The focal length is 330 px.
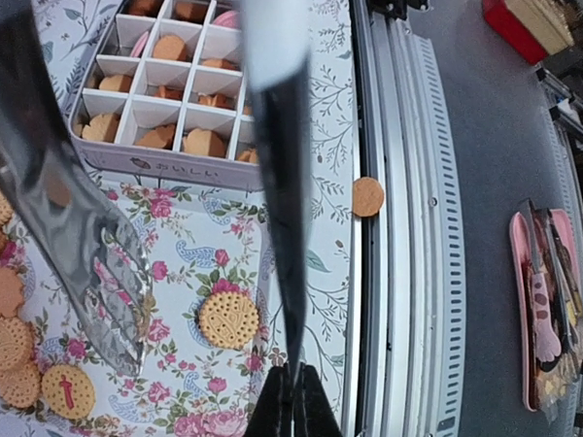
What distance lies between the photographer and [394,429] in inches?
11.46

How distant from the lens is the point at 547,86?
59.2 centimetres

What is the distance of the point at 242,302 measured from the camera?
26.2 centimetres

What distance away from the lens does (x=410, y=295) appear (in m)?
0.331

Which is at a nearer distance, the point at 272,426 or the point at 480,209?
the point at 272,426

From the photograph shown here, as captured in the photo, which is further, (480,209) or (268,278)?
(480,209)

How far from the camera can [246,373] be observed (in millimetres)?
259

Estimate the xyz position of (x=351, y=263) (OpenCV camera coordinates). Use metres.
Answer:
(0.060, 0.045, 0.326)

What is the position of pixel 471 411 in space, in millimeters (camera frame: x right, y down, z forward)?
(224, 242, 324)

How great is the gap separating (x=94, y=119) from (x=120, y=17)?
10.4 cm

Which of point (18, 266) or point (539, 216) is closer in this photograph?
point (18, 266)

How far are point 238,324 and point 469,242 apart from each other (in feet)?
0.971

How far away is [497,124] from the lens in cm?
45.8

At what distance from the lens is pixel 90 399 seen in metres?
0.205

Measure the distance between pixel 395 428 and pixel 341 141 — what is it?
31.6cm

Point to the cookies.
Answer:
[13,347]

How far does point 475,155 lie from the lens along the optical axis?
0.416m

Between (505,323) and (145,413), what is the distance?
43.6 cm
